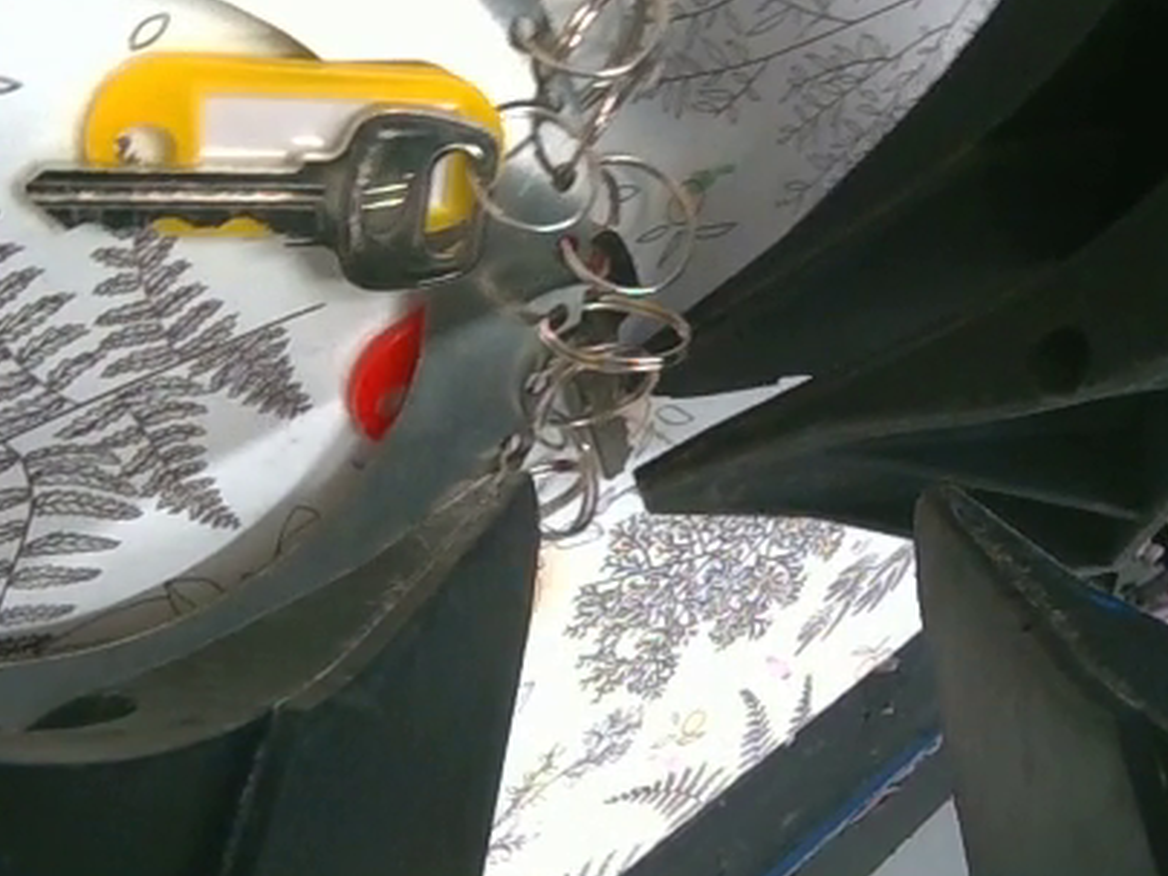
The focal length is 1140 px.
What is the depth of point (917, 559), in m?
0.14
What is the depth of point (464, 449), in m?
0.18
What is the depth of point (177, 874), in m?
0.06
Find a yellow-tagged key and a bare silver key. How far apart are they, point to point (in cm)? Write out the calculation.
Yellow-tagged key: pixel (166, 111), depth ≈ 12.7 cm
Bare silver key: pixel (359, 200), depth ≈ 14.6 cm
Gap in the image plane ≈ 1.8 cm
Depth gap = 14.6 − 12.7 = 1.9 cm
Straight-line distance = √(gap in the image plane² + depth gap²) = √(1.8² + 1.9²) = 2.6 cm
